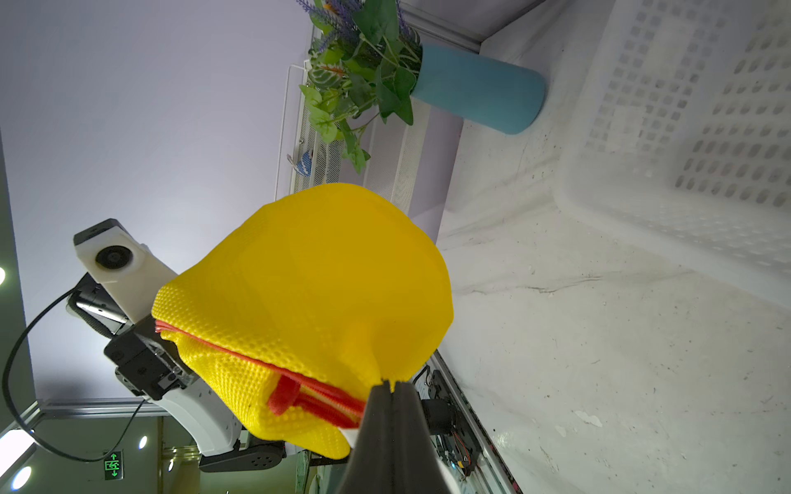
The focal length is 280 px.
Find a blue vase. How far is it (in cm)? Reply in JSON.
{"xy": [492, 91], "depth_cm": 43.6}
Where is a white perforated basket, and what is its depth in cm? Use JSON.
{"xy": [677, 160], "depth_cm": 27.4}
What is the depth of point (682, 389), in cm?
25.8
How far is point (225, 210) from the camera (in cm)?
66.7
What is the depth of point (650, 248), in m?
0.209
